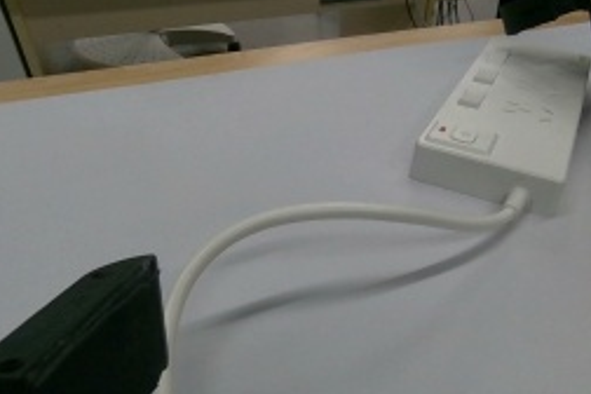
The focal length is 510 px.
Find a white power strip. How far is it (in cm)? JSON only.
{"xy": [498, 139], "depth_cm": 30.4}
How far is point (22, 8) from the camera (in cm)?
118.1
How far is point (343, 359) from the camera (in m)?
0.208
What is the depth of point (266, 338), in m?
0.215
